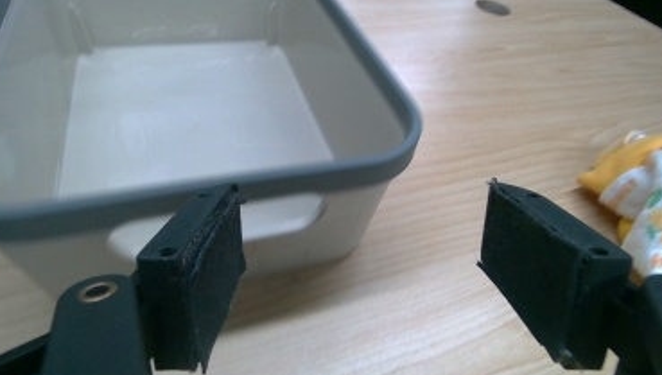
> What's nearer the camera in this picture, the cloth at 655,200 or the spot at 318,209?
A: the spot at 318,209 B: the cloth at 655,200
A: the spot at 318,209
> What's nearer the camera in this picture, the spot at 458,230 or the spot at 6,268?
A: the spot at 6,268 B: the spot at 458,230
A: the spot at 6,268
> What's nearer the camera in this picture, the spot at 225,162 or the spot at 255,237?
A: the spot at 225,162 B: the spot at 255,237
B: the spot at 255,237
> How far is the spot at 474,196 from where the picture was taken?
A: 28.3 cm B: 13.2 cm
A: 28.3 cm
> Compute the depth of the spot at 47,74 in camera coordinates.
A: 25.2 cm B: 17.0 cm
A: 25.2 cm
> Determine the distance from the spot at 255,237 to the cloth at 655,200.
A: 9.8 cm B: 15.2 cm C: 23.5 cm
C: 23.5 cm
